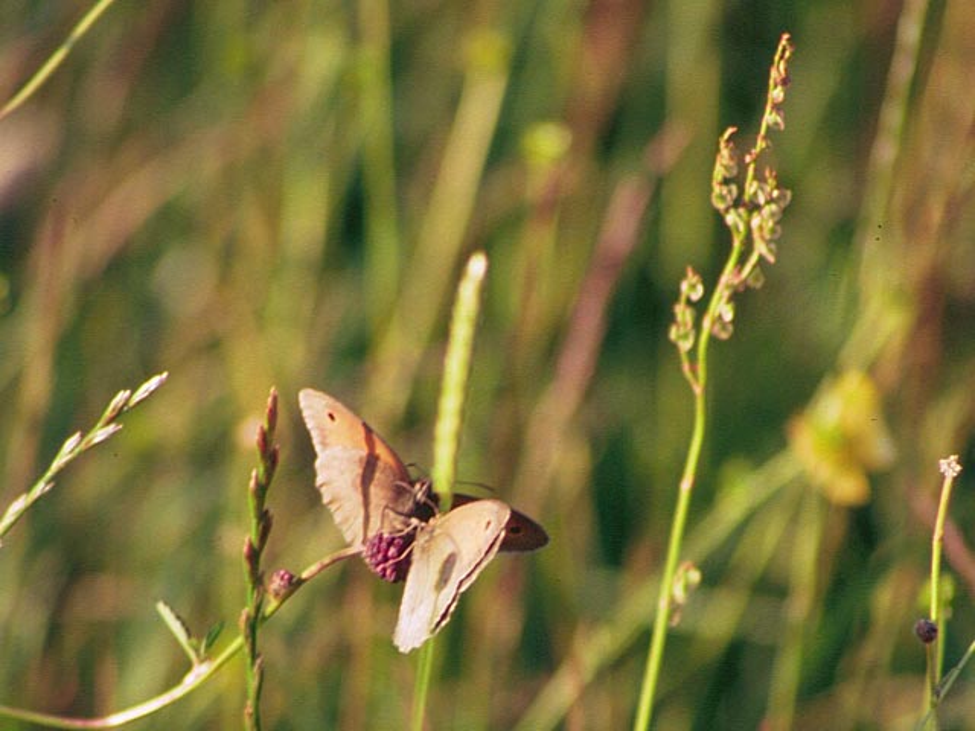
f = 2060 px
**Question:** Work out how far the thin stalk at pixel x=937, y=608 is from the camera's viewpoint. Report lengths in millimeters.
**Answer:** roughly 286 mm

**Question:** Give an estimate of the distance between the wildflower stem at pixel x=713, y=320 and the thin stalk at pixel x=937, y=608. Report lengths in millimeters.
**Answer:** roughly 52 mm

